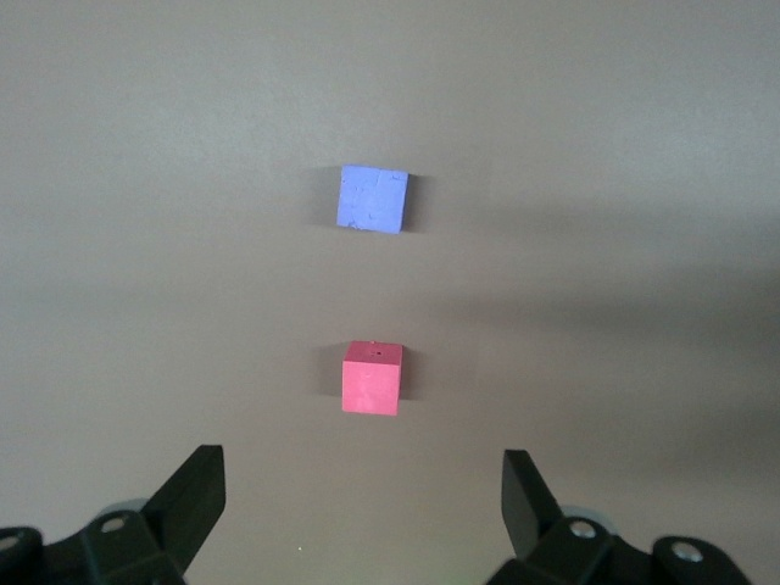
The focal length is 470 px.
The red-pink cube at <372, 362> has a width of 6 centimeters.
For the purple-blue cube at <372, 198>, the width is 6 centimeters.
The picture puts the red-pink cube at <372, 362> at a depth of 50 centimeters.
The distance between the lens and the purple-blue cube at <372, 198> is 45 centimeters.
